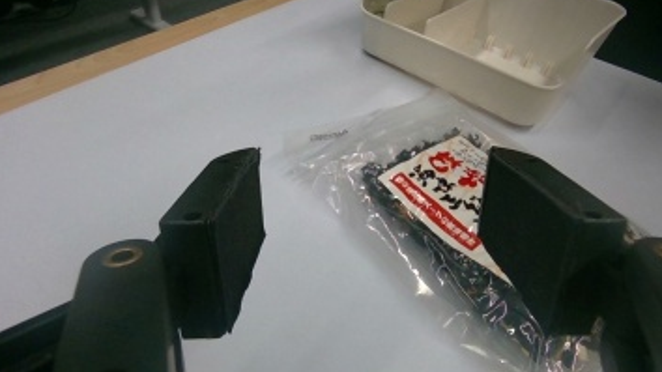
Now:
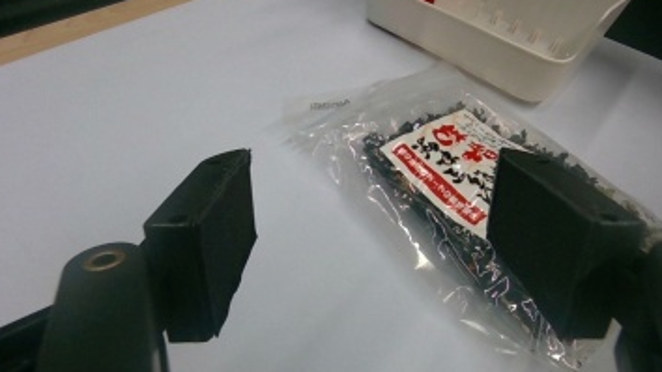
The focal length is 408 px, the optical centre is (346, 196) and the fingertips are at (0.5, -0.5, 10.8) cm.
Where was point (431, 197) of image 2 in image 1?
[429, 224]
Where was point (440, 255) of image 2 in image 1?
[439, 281]
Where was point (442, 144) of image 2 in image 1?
[438, 171]
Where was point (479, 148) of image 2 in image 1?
[474, 174]
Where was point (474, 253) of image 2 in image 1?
[472, 278]
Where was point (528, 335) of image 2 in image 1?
[527, 359]
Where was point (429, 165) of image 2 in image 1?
[426, 192]
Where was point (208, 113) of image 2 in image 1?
[212, 147]
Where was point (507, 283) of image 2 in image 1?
[505, 307]
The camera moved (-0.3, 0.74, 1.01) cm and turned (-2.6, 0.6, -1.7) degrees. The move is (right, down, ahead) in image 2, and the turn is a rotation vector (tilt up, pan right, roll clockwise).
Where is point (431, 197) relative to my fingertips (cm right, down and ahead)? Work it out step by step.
In image 1: (429, 224)
Lens distortion: small
Corrected for the turn = (429, 224) rotated by (2.6, -0.6, 1.7) degrees = (424, 208)
Shift in y = 208 − 197 = 11 px
Pixels from centre = 208 − 196 = 12 px
Depth = (focal length × move down − pixels from centre × move ahead) / shift = (408 × 0.74 − 12 × 1.01) / 11 = (301.92 − 12.12) / 11 = 289.8 / 11 = 26.3 cm
Right of the camera = (x − centre x) × depth / focal length = (431 − 346) × 26.3 / 408 = 5.5 cm
Down from the camera = (y − centre y) × depth / focal length = (197 − 196) × 26.3 / 408 = 0.1 cm
From the fingertips = (right, down, depth) − fingertips = (5.5, 0.1, 26.3) − (0.5, -0.5, 10.8) = (5.0, 0.6, 15.5) cm
Is that point where the fingertips would close? no
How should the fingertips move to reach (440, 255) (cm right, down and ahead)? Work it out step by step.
In image 1: (439, 281)
Lens distortion: small
Corrected for the turn = (439, 281) rotated by (2.6, -0.6, 1.7) degrees = (431, 264)
Shift in x = 431 − 440 = -9 px, too small to triangulate
Depth by eye ≈ 25.3 cm
Right of the camera = (x − centre x) × depth / focal length = (440 − 346) × 25.3 / 408 = 5.8 cm
Down from the camera = (y − centre y) × depth / focal length = (255 − 196) × 25.3 / 408 = 3.7 cm
From the fingertips = (right, down, depth) − fingertips = (5.8, 3.7, 25.3) − (0.5, -0.5, 10.8) = (5.3, 4.2, 14.5) cm
Is that point where the fingertips would close? no
